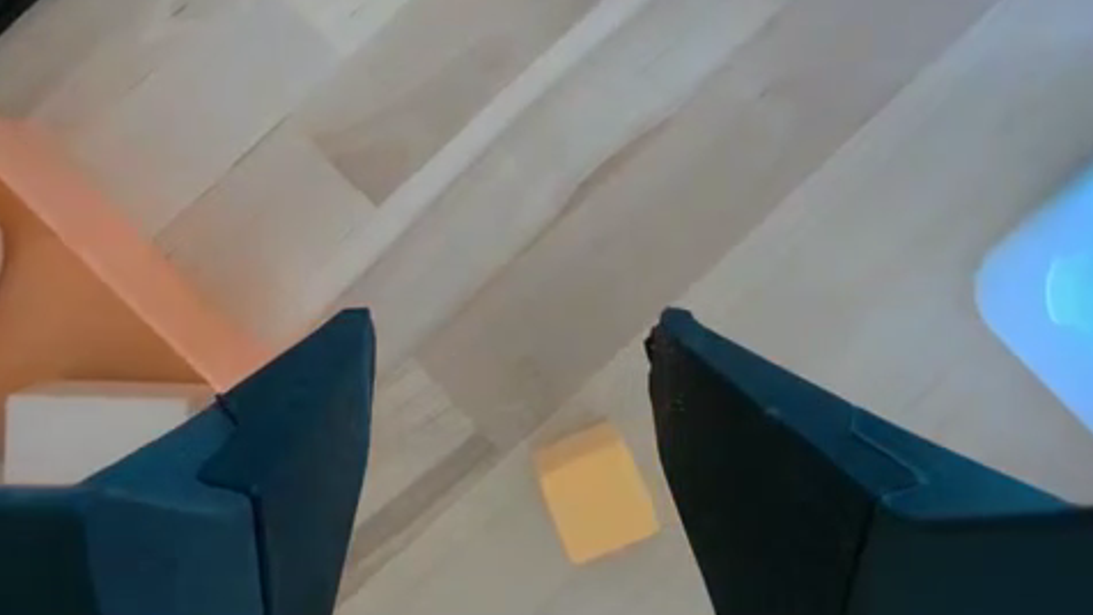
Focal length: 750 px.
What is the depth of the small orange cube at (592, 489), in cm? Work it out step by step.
Real size ~ 3.9 cm
Edge pixels: (569, 434), (619, 550)
Size in the image = sqrt((619 - 569)**2 + (550 - 434)**2) = 126 px
Distance = focal length * real size / size in the image = 750 * 3.9 / 126 = 23.2 cm
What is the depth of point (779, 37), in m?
0.27
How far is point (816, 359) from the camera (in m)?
0.26
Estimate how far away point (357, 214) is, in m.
0.27
